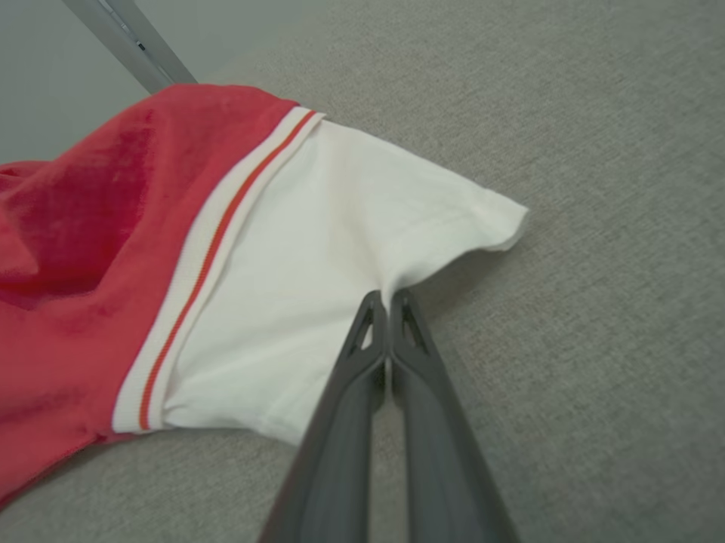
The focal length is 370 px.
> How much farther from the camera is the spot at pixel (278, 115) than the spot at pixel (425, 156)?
2.4 cm
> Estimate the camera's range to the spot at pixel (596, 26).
16.0 cm
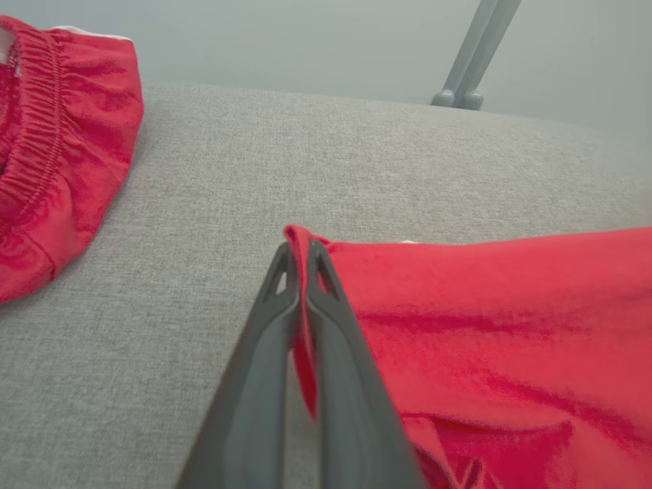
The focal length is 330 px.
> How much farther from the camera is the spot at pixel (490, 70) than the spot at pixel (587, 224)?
39.6 cm
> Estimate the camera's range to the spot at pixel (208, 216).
16.5 cm
